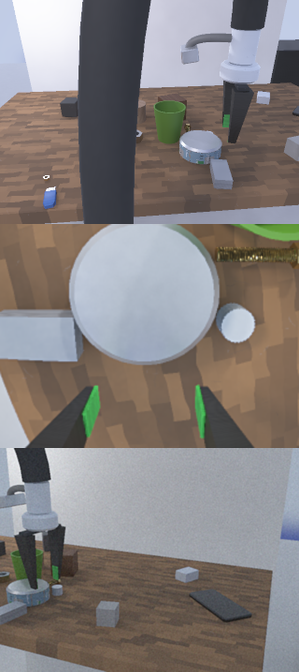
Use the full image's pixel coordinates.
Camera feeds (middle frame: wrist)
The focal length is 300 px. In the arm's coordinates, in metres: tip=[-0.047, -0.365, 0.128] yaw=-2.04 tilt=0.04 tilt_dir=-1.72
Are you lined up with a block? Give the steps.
Block: pixel (37, 335)
Spot straight below the gripper: (147, 362)
Offset right in the picture ≈ -0.070 m
Offset up in the picture ≈ 0.026 m
Picture right, in the arm's axes = (cos(yaw), sin(yaw)) = (cos(-2.04), sin(-2.04)) = (-0.452, -0.892)
Picture up, in the arm's axes = (-sin(yaw), cos(yaw)) = (0.892, -0.452)
Move = offset right × picture right + offset up × picture up = -0.070 × (-0.452, -0.892) + 0.026 × (0.892, -0.452) = (0.055, 0.051) m
New position = tip + move = (-0.047, -0.365) + (0.055, 0.051) = (0.008, -0.314) m
Length of the move = √(0.055² + 0.051²) = 0.075 m
Lined up (within 0.02 m)? 0.075 ≥ 0.02, so no
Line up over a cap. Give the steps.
Cap: pixel (234, 322)
Spot straight below the gripper: (147, 362)
Offset right in the picture ≈ 0.056 m
Offset up in the picture ≈ 0.032 m
Picture right, in the arm's axes = (cos(yaw), sin(yaw)) = (cos(-2.04), sin(-2.04)) = (-0.452, -0.892)
Picture up, in the arm's axes = (-sin(yaw), cos(yaw)) = (0.892, -0.452)
Move = offset right × picture right + offset up × picture up = 0.056 × (-0.452, -0.892) + 0.032 × (0.892, -0.452) = (0.003, -0.064) m
New position = tip + move = (-0.047, -0.365) + (0.003, -0.064) = (-0.044, -0.429) m
Length of the move = √(0.003² + (-0.064)²) = 0.064 m
Lined up already (within 0.02 m)? 0.064 ≥ 0.02, so no
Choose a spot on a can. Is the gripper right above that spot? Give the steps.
Can: pixel (144, 290)
Spot straight below the gripper: (147, 362)
Offset right in the picture ≈ 0.001 m
Offset up in the picture ≈ 0.056 m
Picture right, in the arm's axes = (cos(yaw), sin(yaw)) = (cos(-2.04), sin(-2.04)) = (-0.452, -0.892)
Picture up, in the arm's axes = (-sin(yaw), cos(yaw)) = (0.892, -0.452)
Move = offset right × picture right + offset up × picture up = 0.001 × (-0.452, -0.892) + 0.056 × (0.892, -0.452) = (0.050, -0.026) m
New position = tip + move = (-0.047, -0.365) + (0.050, -0.026) = (0.003, -0.391) m
Length of the move = √(0.050² + (-0.026)²) = 0.056 m
Lined up (within 0.02 m)? 0.056 ≥ 0.02, so no
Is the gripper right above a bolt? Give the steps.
Bolt: pixel (265, 254)
Spot straight below the gripper: (147, 362)
Offset right in the picture ≈ 0.077 m
Offset up in the picture ≈ 0.075 m
Picture right, in the arm's axes = (cos(yaw), sin(yaw)) = (cos(-2.04), sin(-2.04)) = (-0.452, -0.892)
Picture up, in the arm's axes = (-sin(yaw), cos(yaw)) = (0.892, -0.452)
Move = offset right × picture right + offset up × picture up = 0.077 × (-0.452, -0.892) + 0.075 × (0.892, -0.452) = (0.032, -0.103) m
New position = tip + move = (-0.047, -0.365) + (0.032, -0.103) = (-0.015, -0.468) m
Length of the move = √(0.032² + (-0.103)²) = 0.108 m
Lined up (within 0.02 m)? 0.108 ≥ 0.02, so no
